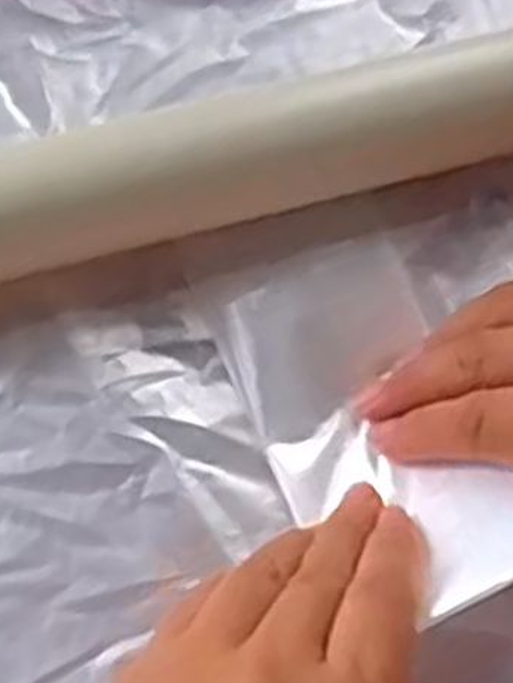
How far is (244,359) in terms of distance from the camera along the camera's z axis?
343 millimetres

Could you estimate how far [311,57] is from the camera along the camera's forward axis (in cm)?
38.0

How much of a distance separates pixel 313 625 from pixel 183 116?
16.6 cm

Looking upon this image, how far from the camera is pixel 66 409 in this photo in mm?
346

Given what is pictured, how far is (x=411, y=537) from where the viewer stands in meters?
0.29

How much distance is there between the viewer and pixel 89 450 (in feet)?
1.12

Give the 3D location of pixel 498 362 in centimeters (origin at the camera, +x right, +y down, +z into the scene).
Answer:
(6.6, 0.6, 30.1)

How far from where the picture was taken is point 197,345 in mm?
351

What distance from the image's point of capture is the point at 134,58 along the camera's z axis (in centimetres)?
38.2

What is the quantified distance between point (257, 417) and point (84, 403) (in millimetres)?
53

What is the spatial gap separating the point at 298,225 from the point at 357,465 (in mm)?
82

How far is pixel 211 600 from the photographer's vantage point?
274mm

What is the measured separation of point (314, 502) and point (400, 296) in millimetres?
68

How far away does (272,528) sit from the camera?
331 millimetres

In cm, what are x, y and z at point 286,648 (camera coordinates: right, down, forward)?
(0.7, 6.8, 25.4)

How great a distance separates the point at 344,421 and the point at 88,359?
81 mm

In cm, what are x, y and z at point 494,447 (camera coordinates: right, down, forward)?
(6.3, 2.8, 29.2)
